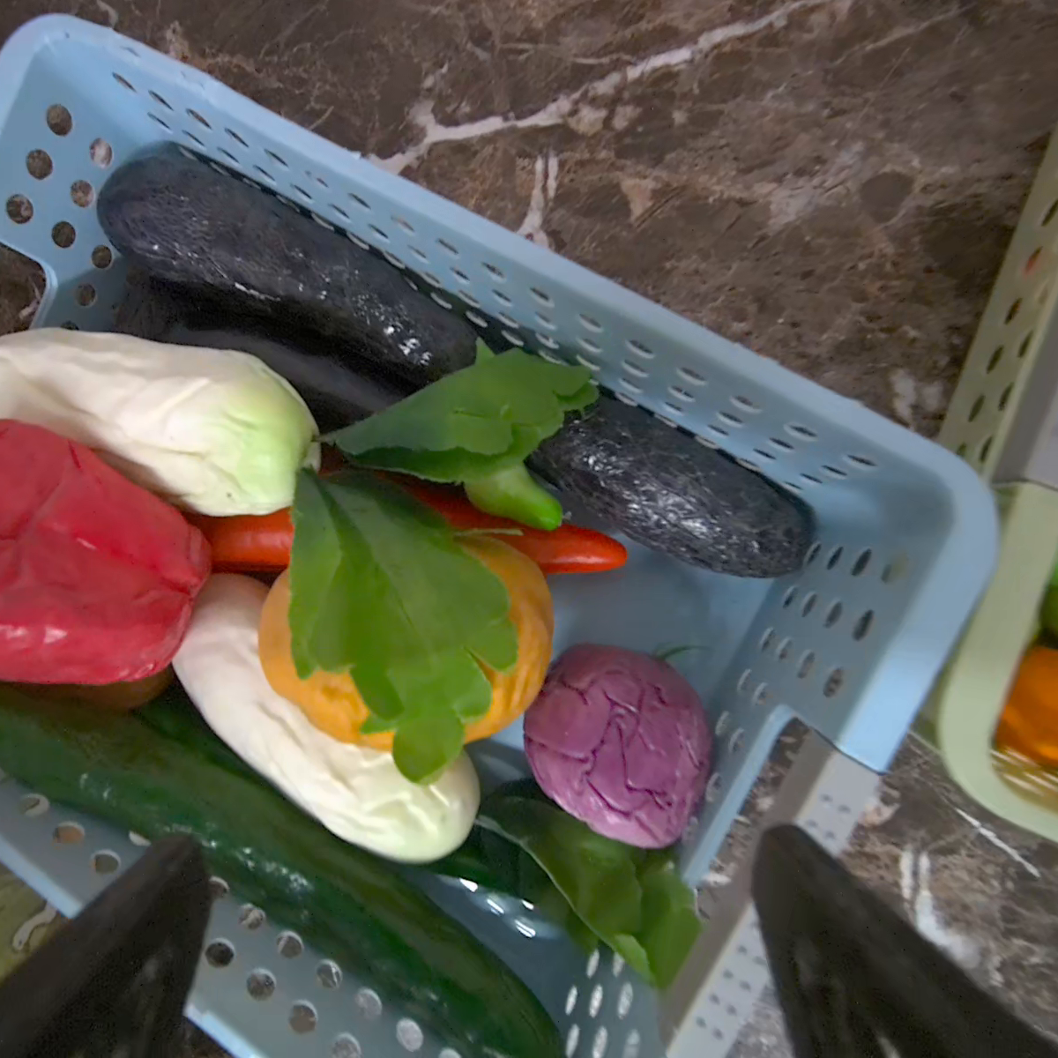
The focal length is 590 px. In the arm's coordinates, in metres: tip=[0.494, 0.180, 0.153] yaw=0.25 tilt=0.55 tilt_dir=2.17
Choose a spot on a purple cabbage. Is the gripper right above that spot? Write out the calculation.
Purple cabbage: at (617, 741)
Going straight down, the gripper lands at: (539, 713)
Error right in the picture ≈ 0.024 m
Error up in the picture ≈ -0.005 m
Picture right, in the arm's axes = (cos(yaw), sin(yaw)) = (cos(0.25), sin(0.25)) = (0.969, 0.247)
Picture up, in the arm's axes = (-sin(yaw), cos(yaw)) = (-0.247, 0.969)
Move = error right × picture right + error up × picture up = 0.024 × (0.969, 0.247) + (-0.005) × (-0.247, 0.969) = (0.024, 0.001) m
New position = tip + move = (0.494, 0.180) + (0.024, 0.001) = (0.518, 0.181) m
Distance to move = √(0.024² + 0.001²) = 0.024 m
Lined up (within 0.02 m)? 0.024 ≥ 0.02, so no
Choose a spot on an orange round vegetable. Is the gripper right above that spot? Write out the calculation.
Orange round vegetable: at (527, 618)
Going straight down, the gripper lands at: (539, 713)
Error right in the picture ≈ -0.001 m
Error up in the picture ≈ 0.029 m
Picture right, in the arm's axes = (cos(yaw), sin(yaw)) = (cos(0.25), sin(0.25)) = (0.969, 0.247)
Picture up, in the arm's axes = (-sin(yaw), cos(yaw)) = (-0.247, 0.969)
Move = error right × picture right + error up × picture up = -0.001 × (0.969, 0.247) + 0.029 × (-0.247, 0.969) = (-0.008, 0.028) m
New position = tip + move = (0.494, 0.180) + (-0.008, 0.028) = (0.486, 0.208) m
Distance to move = √((-0.008)² + 0.028²) = 0.029 m
Lined up (within 0.02 m)? 0.029 ≥ 0.02, so no
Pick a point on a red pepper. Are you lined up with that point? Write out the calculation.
Red pepper: at (31, 558)
Going straight down, the gripper lands at: (539, 713)
Error right in the picture ≈ -0.123 m
Error up in the picture ≈ 0.046 m
Picture right, in the arm's axes = (cos(yaw), sin(yaw)) = (cos(0.25), sin(0.25)) = (0.969, 0.247)
Picture up, in the arm's axes = (-sin(yaw), cos(yaw)) = (-0.247, 0.969)
Move = error right × picture right + error up × picture up = -0.123 × (0.969, 0.247) + 0.046 × (-0.247, 0.969) = (-0.131, 0.014) m
New position = tip + move = (0.494, 0.180) + (-0.131, 0.014) = (0.363, 0.194) m
Distance to move = √((-0.131)² + 0.014²) = 0.132 m
Lined up (within 0.02 m)? 0.132 ≥ 0.02, so no
